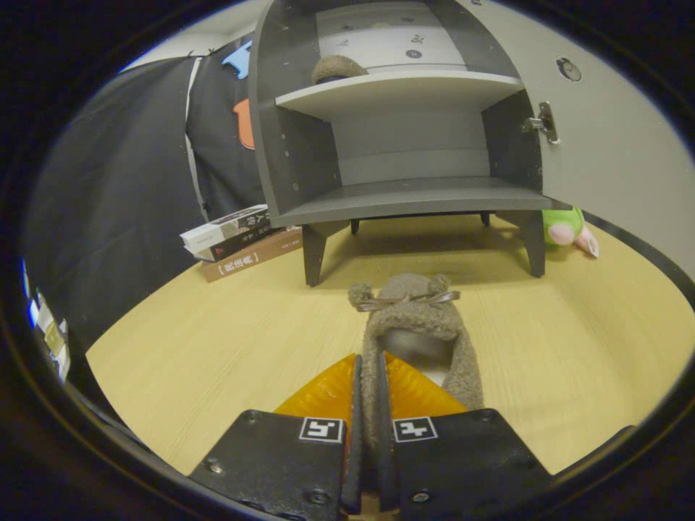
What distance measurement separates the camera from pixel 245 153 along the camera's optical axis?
2.352 feet

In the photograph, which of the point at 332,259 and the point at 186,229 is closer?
the point at 332,259

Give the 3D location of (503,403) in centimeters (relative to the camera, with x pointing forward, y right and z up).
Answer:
(11.8, 12.2, -13.3)

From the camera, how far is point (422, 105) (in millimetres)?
350

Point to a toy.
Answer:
[565, 228]

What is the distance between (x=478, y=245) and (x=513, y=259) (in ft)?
0.287

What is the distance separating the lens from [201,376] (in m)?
0.201

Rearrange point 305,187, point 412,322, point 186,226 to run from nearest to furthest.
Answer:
point 412,322, point 305,187, point 186,226

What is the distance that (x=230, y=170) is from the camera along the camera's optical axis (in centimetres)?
75.6

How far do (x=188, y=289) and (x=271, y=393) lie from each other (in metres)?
0.412

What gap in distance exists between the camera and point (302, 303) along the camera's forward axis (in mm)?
331

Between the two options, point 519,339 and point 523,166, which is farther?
point 523,166

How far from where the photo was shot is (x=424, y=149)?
1.523 feet

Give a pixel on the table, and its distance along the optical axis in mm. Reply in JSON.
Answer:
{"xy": [221, 340], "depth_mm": 267}

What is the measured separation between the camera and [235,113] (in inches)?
25.08

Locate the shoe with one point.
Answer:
(413, 325)

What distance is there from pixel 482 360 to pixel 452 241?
0.328 metres

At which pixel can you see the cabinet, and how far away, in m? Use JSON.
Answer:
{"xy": [402, 130], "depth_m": 0.451}

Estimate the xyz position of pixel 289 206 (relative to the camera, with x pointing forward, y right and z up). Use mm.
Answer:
(321, -85, 89)

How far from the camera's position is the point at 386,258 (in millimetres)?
422

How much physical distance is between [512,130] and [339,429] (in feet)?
1.501
